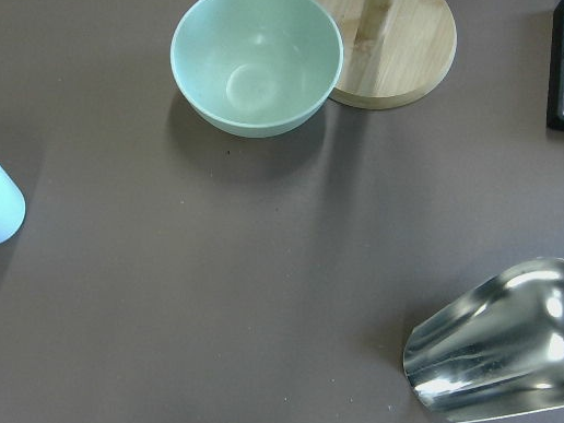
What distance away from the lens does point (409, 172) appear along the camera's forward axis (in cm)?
42.6

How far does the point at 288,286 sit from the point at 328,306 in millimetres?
34

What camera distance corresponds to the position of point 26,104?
438 millimetres

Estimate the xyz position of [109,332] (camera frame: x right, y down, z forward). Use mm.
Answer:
(-131, 92, 376)

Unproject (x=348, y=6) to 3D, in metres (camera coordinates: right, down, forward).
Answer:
(0.059, -0.186, 0.463)

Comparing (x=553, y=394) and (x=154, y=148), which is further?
(x=154, y=148)

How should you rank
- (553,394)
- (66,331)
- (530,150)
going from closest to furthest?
(553,394)
(66,331)
(530,150)

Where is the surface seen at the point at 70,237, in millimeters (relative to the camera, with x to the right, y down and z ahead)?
(-170, 21, 400)

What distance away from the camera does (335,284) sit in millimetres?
393

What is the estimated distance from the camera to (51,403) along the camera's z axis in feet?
1.177

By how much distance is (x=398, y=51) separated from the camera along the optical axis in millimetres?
449

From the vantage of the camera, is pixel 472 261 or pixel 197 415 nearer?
pixel 197 415

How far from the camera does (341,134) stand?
1.429ft

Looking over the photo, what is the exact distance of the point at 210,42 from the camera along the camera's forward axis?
0.426 metres

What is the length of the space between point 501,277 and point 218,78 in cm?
27.4

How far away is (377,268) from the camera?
39.8 cm

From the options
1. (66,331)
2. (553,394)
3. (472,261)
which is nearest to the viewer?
(553,394)

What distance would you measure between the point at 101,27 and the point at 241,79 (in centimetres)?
14.6

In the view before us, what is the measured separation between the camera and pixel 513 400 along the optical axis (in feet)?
1.156

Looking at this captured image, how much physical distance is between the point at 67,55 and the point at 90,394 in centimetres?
29.7

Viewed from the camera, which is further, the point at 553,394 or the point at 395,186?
the point at 395,186

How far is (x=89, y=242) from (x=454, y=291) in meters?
0.289

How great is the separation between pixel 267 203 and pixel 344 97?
0.116 meters
